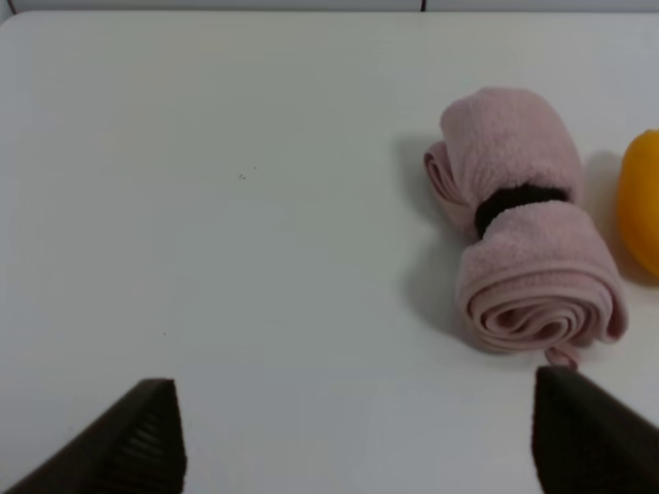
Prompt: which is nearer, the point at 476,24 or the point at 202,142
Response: point at 202,142

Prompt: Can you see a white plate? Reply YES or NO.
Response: NO.

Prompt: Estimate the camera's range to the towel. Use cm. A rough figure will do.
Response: 38

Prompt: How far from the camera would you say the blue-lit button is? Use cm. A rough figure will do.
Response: No blue-lit button visible.

